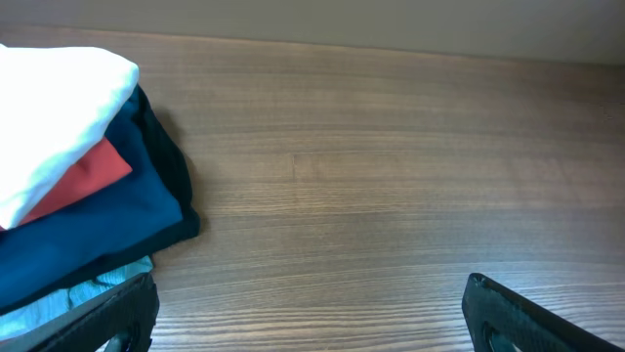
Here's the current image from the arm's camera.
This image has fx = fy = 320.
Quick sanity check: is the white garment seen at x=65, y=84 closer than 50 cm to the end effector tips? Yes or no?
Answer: yes
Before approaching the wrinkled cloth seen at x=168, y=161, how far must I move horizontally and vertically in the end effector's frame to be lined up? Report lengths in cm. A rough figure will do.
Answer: left: 18 / down: 8
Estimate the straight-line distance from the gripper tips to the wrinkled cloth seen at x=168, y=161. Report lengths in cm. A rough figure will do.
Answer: 35
